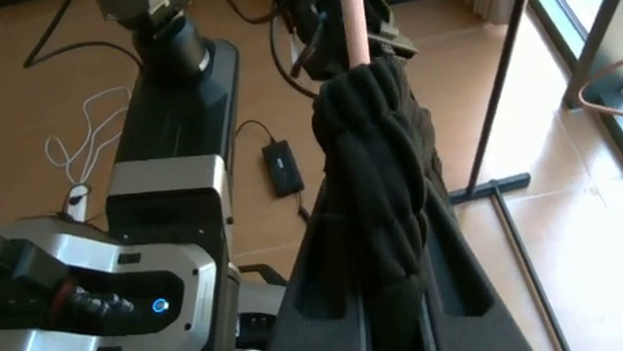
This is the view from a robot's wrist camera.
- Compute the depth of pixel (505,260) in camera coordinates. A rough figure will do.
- 123 cm.
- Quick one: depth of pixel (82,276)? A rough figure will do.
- 49 cm.
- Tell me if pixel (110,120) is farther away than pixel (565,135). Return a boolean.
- True
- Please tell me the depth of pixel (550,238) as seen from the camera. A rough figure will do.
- 124 cm.
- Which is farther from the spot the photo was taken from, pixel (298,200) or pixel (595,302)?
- Pixel (298,200).
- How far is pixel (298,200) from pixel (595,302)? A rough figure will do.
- 95 cm.
